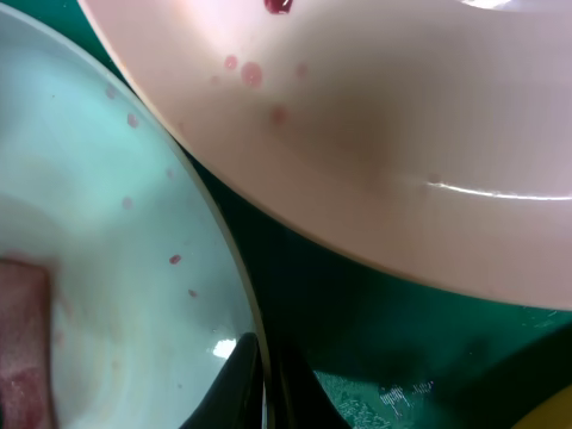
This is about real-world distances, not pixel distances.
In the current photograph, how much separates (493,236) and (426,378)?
4.0 centimetres

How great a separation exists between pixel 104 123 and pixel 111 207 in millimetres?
23

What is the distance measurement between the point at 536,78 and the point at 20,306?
0.466ft

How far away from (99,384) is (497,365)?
10.9 centimetres

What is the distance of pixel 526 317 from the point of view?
90 mm

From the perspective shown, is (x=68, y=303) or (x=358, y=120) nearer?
(x=358, y=120)

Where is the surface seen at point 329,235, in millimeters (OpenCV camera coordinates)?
(10, 5, 87)

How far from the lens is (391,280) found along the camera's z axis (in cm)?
9.5

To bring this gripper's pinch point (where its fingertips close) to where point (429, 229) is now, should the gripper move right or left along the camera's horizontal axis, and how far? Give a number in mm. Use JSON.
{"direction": "right", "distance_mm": 36}

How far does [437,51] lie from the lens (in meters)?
0.08

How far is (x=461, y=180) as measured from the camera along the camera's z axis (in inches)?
3.42

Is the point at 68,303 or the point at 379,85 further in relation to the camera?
the point at 68,303

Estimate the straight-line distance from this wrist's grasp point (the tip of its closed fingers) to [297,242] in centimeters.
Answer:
2.9

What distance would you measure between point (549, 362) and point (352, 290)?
0.05 meters

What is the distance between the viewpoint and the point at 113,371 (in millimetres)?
111

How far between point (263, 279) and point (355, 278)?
23 millimetres

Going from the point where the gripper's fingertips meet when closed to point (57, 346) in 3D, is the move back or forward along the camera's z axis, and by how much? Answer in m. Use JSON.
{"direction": "forward", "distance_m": 0.019}

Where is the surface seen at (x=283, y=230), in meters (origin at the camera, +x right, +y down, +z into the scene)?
(-0.001, 0.004, 0.098)

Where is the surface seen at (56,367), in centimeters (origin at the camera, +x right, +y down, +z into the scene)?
(-7.1, 4.7, 11.5)

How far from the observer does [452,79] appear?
82mm

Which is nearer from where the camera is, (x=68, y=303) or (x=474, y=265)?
(x=474, y=265)

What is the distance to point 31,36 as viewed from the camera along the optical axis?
98mm

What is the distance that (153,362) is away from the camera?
0.11 metres

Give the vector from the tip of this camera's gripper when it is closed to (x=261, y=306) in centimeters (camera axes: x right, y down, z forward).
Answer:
(-0.1, -1.0, 0.8)

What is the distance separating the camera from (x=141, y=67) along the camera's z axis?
0.09 m
